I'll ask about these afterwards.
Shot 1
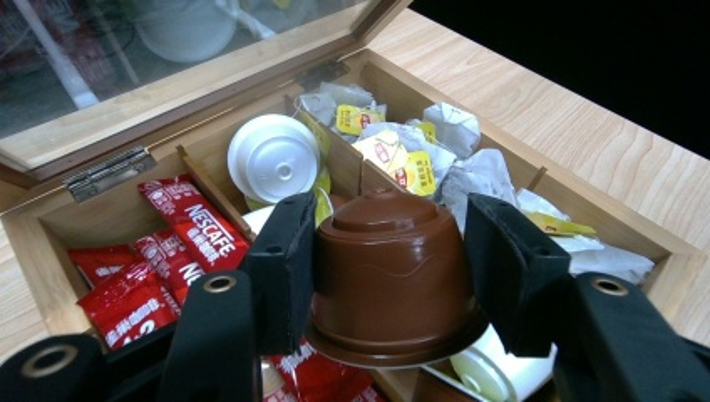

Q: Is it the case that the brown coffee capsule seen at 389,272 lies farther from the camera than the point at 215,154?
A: No.
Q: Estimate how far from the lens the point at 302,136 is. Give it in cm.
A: 20.2 centimetres or so.
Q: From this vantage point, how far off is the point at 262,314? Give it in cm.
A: Roughly 6.9 centimetres from the viewpoint.
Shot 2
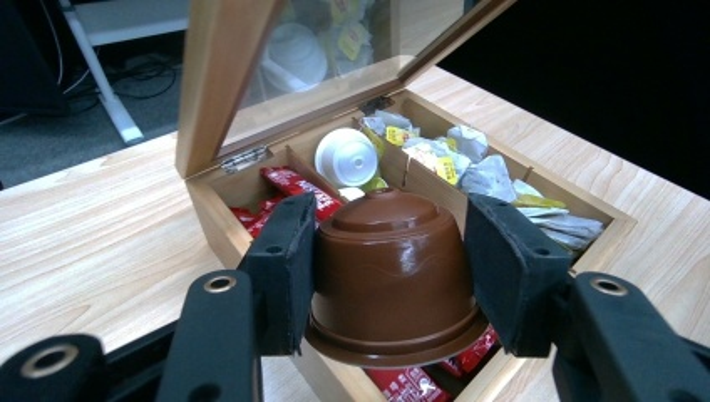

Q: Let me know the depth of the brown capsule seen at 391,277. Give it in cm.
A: About 7.4 centimetres from the camera.
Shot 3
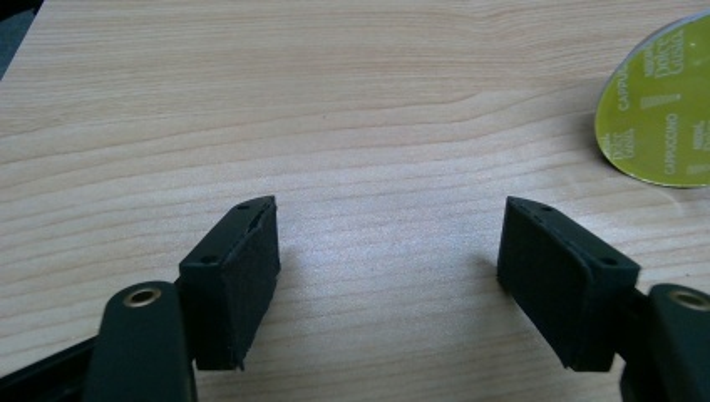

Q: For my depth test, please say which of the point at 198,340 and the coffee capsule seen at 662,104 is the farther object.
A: The more distant is the coffee capsule seen at 662,104.
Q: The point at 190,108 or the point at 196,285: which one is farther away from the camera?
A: The point at 190,108 lies farther out.
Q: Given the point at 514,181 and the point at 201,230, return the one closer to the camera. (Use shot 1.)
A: Should be the point at 201,230.
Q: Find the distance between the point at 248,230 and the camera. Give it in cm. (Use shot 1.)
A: The point at 248,230 sits about 16.5 centimetres away.
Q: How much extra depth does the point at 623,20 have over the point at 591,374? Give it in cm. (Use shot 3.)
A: About 7.7 centimetres further away.
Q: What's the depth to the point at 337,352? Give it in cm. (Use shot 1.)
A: I'd estimate 7.7 centimetres.
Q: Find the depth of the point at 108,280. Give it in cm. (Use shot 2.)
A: It's 28.0 centimetres away.
